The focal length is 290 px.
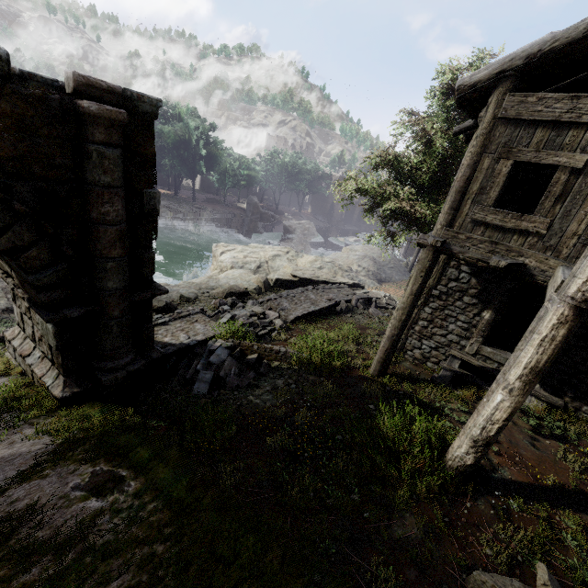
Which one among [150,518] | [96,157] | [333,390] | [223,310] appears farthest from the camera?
[223,310]

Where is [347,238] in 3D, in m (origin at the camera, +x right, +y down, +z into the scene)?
(10.20, -10.55, 55.81)

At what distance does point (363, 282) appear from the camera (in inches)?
881

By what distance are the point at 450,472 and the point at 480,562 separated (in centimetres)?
105

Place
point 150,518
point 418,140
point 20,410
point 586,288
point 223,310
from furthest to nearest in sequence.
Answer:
point 418,140 > point 223,310 > point 20,410 > point 150,518 > point 586,288

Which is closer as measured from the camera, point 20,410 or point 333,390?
point 20,410

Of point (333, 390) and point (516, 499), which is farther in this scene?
point (333, 390)

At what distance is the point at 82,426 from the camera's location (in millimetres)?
5152

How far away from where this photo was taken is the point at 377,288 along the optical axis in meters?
22.2

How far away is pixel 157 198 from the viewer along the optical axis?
234 inches

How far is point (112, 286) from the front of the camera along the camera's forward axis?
5.62m

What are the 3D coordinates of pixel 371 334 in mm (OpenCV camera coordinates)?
(3140, 1654, 11891)

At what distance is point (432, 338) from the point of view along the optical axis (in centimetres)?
946

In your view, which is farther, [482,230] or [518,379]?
[482,230]

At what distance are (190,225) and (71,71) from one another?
112 ft

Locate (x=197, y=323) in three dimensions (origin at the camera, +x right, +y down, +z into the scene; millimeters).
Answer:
(-3323, 1024, 10078)

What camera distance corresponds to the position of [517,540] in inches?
163

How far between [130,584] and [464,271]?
9.47 meters

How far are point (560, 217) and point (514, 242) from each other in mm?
796

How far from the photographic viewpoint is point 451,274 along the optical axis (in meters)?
8.88

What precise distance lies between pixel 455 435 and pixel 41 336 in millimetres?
8900

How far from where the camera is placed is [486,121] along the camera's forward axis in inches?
234

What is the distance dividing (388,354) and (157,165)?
49.5 metres
